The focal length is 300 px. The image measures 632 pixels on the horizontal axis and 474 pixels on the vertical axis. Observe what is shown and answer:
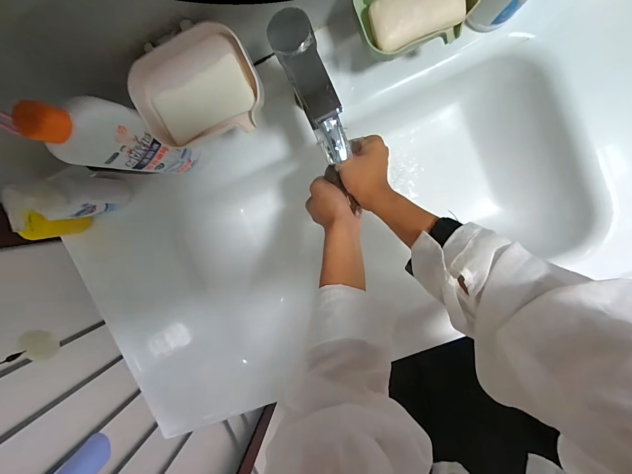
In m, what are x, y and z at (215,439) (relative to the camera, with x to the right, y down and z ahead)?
(-0.239, 0.480, 0.714)

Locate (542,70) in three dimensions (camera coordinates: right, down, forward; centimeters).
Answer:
(31.7, -23.4, 42.5)

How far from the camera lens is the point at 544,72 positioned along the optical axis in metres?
0.424

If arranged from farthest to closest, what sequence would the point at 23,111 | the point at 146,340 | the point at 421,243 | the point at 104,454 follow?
the point at 146,340 → the point at 104,454 → the point at 421,243 → the point at 23,111

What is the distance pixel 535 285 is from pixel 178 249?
52.1 cm

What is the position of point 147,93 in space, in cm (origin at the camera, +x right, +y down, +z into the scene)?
(-18.1, -15.3, 32.2)

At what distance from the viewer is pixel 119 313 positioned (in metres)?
0.534

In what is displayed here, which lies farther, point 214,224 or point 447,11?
point 214,224

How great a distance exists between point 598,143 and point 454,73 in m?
0.387

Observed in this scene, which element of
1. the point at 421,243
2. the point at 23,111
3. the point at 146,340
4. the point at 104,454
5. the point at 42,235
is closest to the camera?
the point at 23,111

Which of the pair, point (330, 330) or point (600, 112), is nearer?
point (330, 330)

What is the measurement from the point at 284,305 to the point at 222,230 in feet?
0.634

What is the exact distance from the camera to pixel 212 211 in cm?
57.5

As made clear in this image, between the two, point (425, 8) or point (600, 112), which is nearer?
point (425, 8)

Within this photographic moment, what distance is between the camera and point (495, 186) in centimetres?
55.0

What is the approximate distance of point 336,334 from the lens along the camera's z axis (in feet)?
1.025

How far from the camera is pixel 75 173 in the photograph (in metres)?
0.435

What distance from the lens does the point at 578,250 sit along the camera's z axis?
18.49 inches

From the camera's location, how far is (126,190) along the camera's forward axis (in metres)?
0.507

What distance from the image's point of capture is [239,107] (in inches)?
13.14

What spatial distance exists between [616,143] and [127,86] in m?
0.840

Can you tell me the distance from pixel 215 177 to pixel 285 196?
137mm

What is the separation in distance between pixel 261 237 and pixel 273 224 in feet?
0.124
